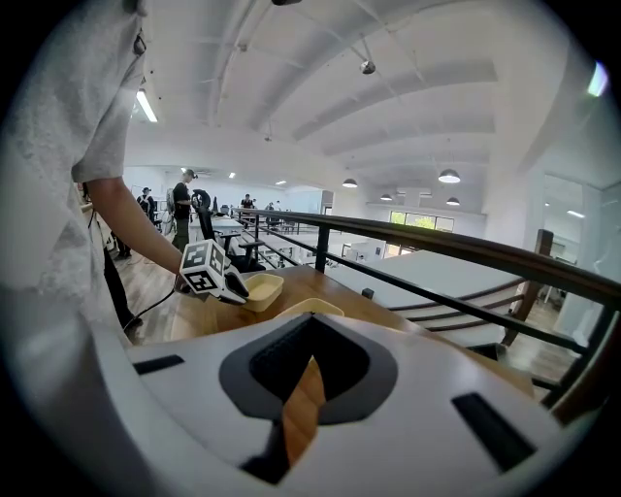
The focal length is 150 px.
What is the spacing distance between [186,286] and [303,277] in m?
0.45

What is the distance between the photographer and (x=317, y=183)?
5.67m

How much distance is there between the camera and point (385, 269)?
2115 millimetres

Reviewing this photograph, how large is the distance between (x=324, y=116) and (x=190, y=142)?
13.370 feet

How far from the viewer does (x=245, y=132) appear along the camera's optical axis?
3946mm

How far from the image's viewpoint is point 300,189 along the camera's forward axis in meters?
6.11

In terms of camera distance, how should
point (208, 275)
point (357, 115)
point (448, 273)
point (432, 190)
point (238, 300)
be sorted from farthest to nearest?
1. point (432, 190)
2. point (357, 115)
3. point (448, 273)
4. point (238, 300)
5. point (208, 275)

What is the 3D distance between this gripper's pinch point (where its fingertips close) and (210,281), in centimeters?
23.3

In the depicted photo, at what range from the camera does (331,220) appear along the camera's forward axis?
80.1 centimetres

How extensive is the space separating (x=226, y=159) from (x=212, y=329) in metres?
5.46

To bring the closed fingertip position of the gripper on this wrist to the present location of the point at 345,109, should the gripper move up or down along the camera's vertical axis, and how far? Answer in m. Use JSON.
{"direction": "up", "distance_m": 3.425}

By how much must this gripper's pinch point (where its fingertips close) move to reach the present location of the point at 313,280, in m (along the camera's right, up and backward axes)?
(0.011, -0.106, -0.516)

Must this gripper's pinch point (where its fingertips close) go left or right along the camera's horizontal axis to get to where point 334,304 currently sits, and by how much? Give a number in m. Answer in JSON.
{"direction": "right", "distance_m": 0.076}

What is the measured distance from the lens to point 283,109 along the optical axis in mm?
3098

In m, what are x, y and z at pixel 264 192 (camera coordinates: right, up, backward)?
(-2.045, 2.131, -5.847)

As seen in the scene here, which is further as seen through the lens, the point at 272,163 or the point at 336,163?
the point at 336,163

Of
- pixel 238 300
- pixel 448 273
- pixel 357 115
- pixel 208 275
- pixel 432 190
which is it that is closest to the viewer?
pixel 208 275

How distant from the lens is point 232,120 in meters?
3.35

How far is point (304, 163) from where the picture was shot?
17.344ft

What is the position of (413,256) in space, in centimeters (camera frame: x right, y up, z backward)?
(144.8, -19.5, -186.5)

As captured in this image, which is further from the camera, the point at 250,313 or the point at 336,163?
the point at 336,163

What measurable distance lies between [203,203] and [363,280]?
8.397 feet

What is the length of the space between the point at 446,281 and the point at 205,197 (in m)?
2.71

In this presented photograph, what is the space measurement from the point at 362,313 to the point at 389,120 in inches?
182.89

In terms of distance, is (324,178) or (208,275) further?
(324,178)

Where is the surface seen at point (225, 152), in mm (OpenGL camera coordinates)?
(-2849, 2947, -3936)

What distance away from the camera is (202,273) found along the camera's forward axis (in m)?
0.23
